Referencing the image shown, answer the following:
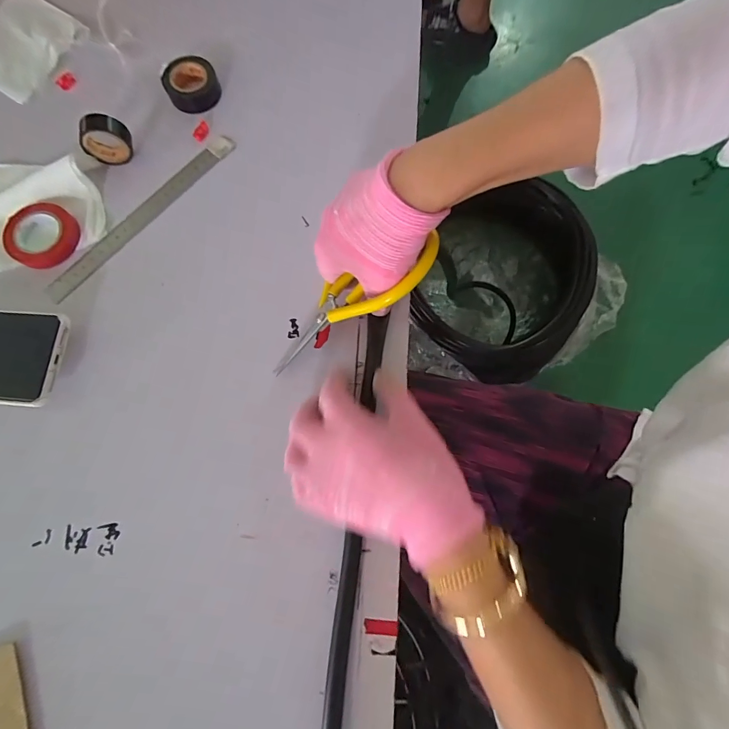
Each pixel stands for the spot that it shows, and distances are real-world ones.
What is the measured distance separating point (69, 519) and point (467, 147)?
0.512m

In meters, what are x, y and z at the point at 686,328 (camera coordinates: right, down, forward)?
(0.795, -0.089, 0.944)

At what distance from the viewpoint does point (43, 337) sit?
31.6 centimetres

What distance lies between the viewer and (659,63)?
0.202 meters

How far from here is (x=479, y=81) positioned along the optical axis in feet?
4.290

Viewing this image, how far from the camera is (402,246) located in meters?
0.249

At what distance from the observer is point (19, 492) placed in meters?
0.412

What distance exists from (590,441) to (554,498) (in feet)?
0.233

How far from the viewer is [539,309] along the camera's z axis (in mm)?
1081

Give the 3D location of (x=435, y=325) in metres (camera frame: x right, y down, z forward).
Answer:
(0.167, -0.091, 0.902)

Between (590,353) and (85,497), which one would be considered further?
(590,353)

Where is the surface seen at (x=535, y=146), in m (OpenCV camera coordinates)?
(0.100, -0.127, 0.224)

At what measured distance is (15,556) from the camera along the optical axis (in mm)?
373

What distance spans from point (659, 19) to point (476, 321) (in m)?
0.871

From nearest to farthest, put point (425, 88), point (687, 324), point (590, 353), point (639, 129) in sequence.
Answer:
point (639, 129) → point (687, 324) → point (590, 353) → point (425, 88)

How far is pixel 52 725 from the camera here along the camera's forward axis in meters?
0.315

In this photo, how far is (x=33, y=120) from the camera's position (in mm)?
388

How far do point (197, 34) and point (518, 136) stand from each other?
1.279 feet

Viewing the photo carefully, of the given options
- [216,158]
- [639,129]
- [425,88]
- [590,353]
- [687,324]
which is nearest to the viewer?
[639,129]

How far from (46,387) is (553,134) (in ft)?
1.336

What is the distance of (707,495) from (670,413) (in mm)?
125

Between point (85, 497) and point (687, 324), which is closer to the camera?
point (85, 497)

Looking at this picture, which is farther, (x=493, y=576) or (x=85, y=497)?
(x=85, y=497)
